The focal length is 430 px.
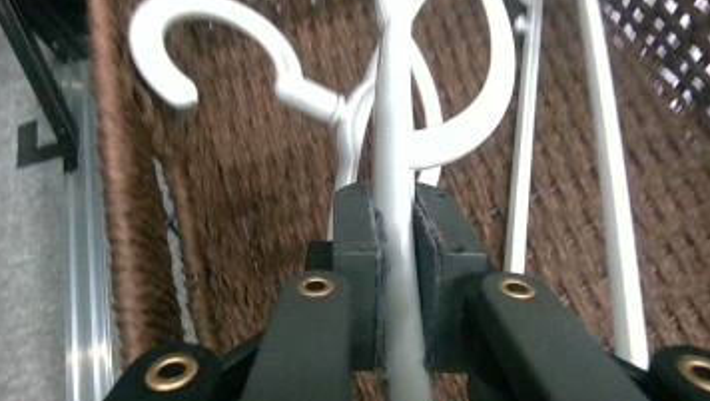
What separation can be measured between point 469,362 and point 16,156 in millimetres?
1273

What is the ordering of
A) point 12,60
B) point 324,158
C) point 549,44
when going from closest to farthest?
point 324,158, point 549,44, point 12,60

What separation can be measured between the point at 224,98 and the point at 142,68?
0.123m

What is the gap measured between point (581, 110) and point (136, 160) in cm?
23.4

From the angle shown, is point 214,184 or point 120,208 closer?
point 120,208

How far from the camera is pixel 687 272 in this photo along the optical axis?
0.697ft

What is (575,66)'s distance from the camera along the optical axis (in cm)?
25.9

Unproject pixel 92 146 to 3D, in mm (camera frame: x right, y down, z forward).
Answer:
(-635, -131, 1029)

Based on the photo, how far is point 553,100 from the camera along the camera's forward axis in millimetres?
251

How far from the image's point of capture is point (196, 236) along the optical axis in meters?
0.160

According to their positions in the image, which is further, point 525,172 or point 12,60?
point 12,60

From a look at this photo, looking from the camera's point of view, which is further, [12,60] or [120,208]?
[12,60]

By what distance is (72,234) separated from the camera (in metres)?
0.945

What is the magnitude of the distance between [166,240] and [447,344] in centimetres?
9.0

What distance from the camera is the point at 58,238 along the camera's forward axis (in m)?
0.942

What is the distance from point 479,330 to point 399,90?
2.94 inches

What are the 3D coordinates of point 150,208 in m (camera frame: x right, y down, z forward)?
(-0.058, 0.002, 0.121)

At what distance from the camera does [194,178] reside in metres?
0.179

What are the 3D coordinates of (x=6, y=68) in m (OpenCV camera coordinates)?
(-0.928, -0.351, 1.122)

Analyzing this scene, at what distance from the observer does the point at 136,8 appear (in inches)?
6.51

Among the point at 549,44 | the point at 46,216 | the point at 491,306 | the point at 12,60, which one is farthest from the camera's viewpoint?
the point at 12,60

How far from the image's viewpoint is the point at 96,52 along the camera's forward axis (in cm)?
12.4

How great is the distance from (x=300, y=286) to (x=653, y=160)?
239 mm
